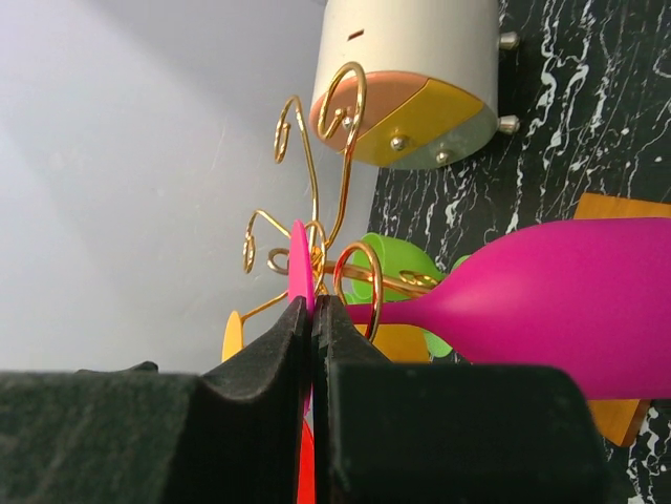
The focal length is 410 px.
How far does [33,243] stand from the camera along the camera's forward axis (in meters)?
0.670

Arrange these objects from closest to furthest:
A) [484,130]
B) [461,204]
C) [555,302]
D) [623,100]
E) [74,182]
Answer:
[555,302], [623,100], [484,130], [461,204], [74,182]

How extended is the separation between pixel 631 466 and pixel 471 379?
0.012 meters

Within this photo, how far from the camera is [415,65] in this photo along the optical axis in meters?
0.433

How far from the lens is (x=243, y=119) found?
0.774m

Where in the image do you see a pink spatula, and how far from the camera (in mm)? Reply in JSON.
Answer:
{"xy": [567, 305], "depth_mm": 146}

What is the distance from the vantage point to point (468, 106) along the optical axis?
1.534 ft

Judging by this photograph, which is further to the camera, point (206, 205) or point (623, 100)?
point (206, 205)

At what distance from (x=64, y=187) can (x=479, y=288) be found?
0.733 m

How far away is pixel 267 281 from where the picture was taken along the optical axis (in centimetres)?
83.6

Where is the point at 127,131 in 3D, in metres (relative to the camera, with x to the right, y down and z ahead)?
(-0.358, -0.212, 0.701)

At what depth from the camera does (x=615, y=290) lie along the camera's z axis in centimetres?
14.3

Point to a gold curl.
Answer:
(363, 282)

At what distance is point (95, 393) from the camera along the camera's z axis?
3.2 centimetres

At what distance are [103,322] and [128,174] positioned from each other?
0.265m

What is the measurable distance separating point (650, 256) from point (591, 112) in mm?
383

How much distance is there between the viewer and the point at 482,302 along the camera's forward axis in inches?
6.27

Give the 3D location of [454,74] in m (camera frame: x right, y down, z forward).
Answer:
(0.128, -0.197, 0.445)

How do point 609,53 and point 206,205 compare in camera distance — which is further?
point 206,205
